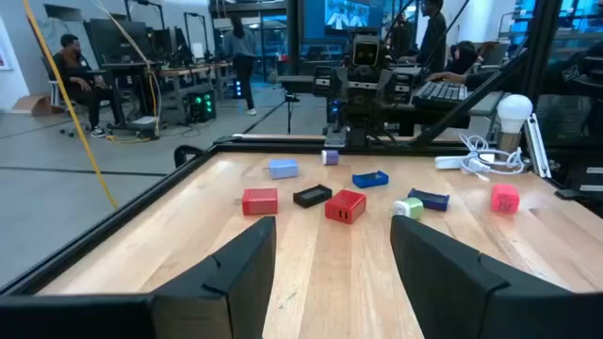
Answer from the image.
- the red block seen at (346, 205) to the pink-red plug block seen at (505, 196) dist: 9.8 inches
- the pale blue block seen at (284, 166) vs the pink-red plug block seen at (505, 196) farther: the pale blue block
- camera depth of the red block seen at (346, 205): 18.2 inches
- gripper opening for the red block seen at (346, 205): 2.3 inches
